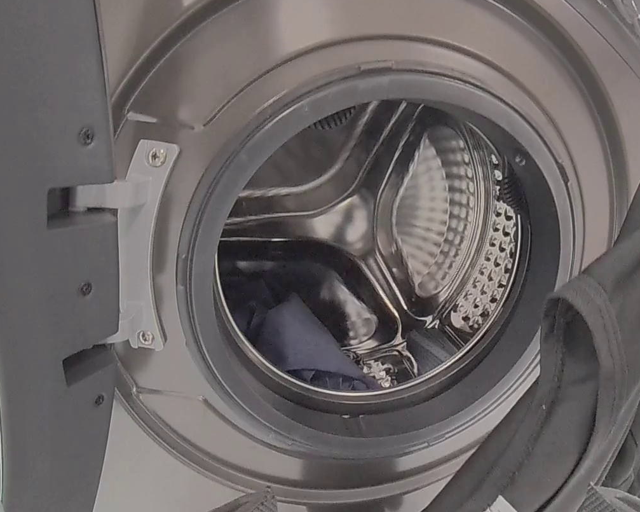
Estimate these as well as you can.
(1) which is deeper the drum at x=375, y=247 or the hanging garment at x=525, y=478
Solution: The drum
(2) Can you tell me which is farther away, the spot at x=629, y=229 or the spot at x=382, y=455?
Solution: The spot at x=382, y=455
(3) How far is the spot at x=381, y=142 from me, looking through this camera? No need to be exact. Say it as you would aloud.
Solution: Forty-seven centimetres
(4) What's the depth of the spot at x=532, y=337 in this frame? No need to be exact. Say it as you would aloud.
Solution: Twenty-six centimetres
(5) For my depth test, please say which of the spot at x=353, y=415 and the spot at x=238, y=145 is the farther object.
Solution: The spot at x=353, y=415
(6) Estimate the distance from the camera to the spot at x=195, y=435. No need to be exact. Say it as you would aloud.
Solution: Twenty-five centimetres
